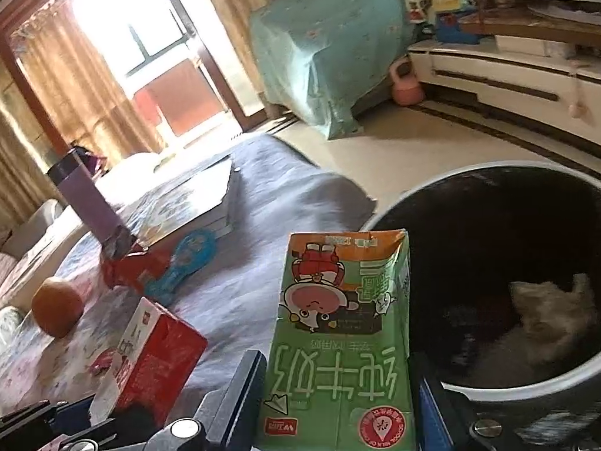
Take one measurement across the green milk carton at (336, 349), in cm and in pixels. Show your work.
Actual span ≈ 4.3 cm
Opposite edges: (269, 352), (409, 347)
Span in the image = √((409 − 269)² + (352 − 347)²) = 140 px
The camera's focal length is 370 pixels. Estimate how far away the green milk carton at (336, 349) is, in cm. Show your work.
Distance from the camera = focal length × actual span / span in the image = 370 × 4.3 / 140 = 11.4 cm
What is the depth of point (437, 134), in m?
1.374
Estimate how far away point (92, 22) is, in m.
2.076
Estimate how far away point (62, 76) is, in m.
2.130
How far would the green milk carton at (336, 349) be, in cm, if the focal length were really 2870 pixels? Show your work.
Distance from the camera = focal length × actual span / span in the image = 2870 × 4.3 / 140 = 88.2 cm
